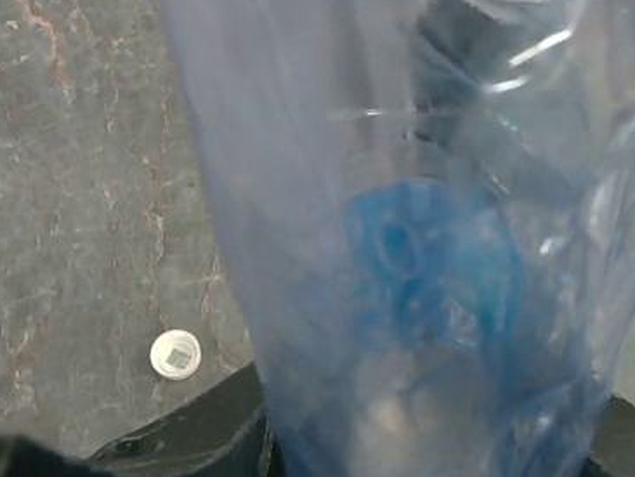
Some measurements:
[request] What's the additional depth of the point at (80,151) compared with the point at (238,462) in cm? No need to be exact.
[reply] By about 47 cm.
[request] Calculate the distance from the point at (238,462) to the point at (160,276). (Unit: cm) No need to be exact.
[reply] Close to 43 cm.
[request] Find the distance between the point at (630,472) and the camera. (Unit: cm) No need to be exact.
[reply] Approximately 6 cm.
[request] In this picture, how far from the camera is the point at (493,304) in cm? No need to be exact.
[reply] Its depth is about 7 cm.
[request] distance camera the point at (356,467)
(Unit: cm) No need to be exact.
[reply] It's 7 cm away.
